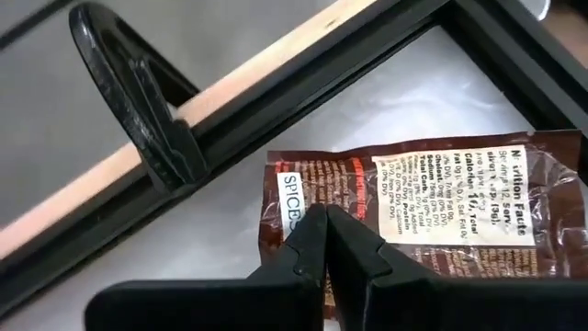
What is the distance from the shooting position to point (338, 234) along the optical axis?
0.08 metres

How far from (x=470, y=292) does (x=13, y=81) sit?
1250 millimetres

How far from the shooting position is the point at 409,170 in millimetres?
126

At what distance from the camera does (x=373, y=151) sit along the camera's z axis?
0.13 m

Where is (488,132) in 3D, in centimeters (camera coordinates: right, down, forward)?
(8.8, -1.6, 13.8)

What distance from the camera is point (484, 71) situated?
0.465 ft

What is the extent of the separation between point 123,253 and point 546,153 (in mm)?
200

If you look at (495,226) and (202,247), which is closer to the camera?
(495,226)

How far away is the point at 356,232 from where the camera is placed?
82 mm

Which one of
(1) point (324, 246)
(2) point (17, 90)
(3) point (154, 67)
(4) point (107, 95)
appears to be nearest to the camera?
(1) point (324, 246)

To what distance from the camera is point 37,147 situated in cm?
81.9

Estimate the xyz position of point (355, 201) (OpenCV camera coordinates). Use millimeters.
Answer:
(23, 14, 122)

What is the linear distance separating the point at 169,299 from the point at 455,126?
0.466ft

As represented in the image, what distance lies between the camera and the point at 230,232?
0.476 feet

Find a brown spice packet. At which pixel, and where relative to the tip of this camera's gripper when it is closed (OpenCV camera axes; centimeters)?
(432,207), offset (4.5, -0.1, 1.5)

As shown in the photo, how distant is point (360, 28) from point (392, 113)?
0.04m

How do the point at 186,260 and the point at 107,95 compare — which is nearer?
the point at 107,95

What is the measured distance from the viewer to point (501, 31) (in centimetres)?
13.4
